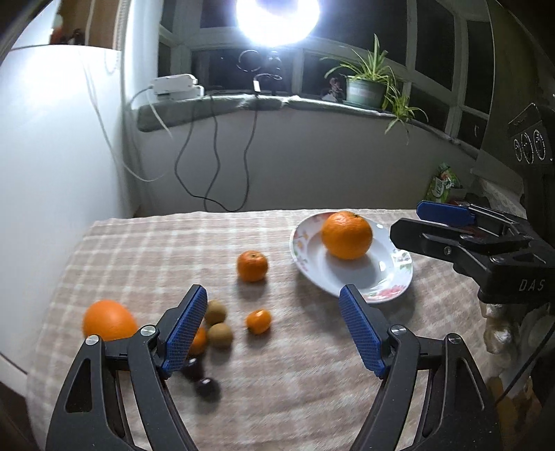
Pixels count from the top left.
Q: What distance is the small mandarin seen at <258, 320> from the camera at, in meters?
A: About 0.200 meters.
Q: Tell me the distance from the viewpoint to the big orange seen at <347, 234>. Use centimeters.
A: It's 26.4 centimeters away.
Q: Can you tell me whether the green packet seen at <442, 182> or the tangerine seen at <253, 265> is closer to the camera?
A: The tangerine, by the look of it.
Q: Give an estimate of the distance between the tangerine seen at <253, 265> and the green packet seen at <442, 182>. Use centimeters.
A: My estimate is 90.1 centimeters.
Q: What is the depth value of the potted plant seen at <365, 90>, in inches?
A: Its depth is about 22.0 inches.
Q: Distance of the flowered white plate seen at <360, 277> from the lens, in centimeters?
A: Approximately 26.9 centimeters.
